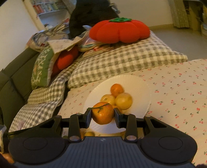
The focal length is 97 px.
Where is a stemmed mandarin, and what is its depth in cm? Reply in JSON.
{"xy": [102, 113], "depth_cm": 12.7}
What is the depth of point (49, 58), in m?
0.523
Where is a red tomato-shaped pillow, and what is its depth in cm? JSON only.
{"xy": [119, 30], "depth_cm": 40.8}
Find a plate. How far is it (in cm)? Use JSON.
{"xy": [139, 82], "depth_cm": 28.0}
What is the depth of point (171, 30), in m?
1.360
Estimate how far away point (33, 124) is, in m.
0.345
